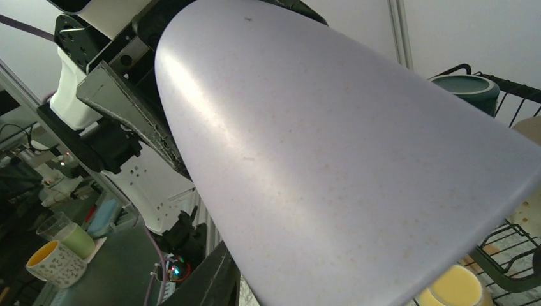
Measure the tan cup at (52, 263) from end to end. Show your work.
Actual size ≈ 14.1 cm
Opposite edges: (36, 251), (76, 281)
Size in the image = √((76 − 36)² + (281 − 251)²) = 50 px
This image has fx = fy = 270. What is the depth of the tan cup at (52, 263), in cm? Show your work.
Distance = focal length × actual size / size in the image = 270 × 14.1 / 50 = 76.1 cm
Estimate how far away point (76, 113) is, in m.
0.376
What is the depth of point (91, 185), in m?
1.337
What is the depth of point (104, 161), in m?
0.430
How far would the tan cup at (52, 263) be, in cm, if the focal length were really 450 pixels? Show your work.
Distance = focal length × actual size / size in the image = 450 × 14.1 / 50 = 126.9 cm
